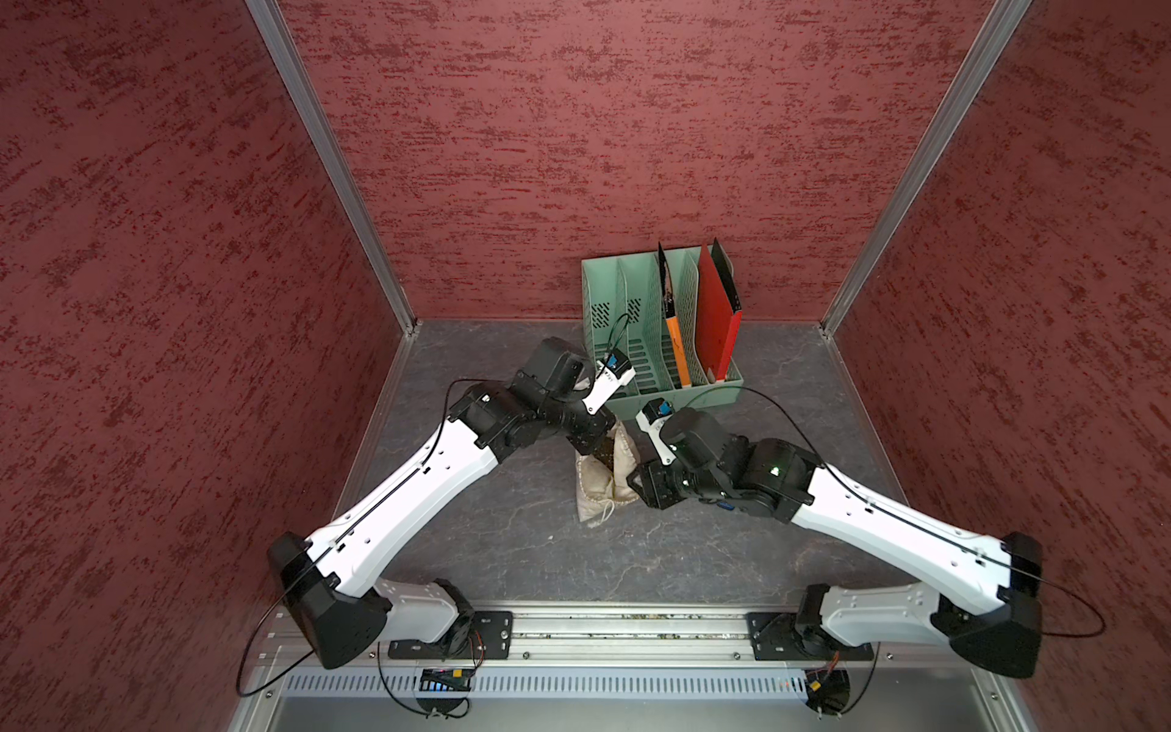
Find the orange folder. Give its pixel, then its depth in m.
(665, 271), 0.902 m
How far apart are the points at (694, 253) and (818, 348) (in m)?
0.465
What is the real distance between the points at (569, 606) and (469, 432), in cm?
49.3
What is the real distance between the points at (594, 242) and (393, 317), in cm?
59.7
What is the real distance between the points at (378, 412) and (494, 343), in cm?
33.5
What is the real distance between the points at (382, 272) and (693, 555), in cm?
97.1
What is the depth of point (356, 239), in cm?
102.2
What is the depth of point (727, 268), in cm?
90.7
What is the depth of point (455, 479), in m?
0.453
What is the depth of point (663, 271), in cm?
90.2
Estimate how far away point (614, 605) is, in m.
0.805
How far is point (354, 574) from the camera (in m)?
0.395
